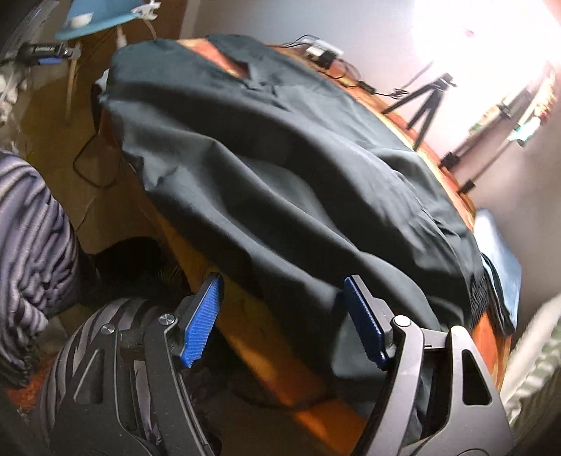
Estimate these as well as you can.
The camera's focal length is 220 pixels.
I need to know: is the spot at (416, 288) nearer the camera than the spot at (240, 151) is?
Yep.

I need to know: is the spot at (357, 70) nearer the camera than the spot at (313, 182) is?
Nope.

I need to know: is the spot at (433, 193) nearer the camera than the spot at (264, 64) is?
Yep.

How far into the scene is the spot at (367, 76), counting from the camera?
The spot at (367, 76) sits about 51.2 cm away.

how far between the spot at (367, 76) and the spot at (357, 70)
Around 3.8 cm, point to point.

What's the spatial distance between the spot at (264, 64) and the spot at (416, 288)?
It's about 47.5 cm.

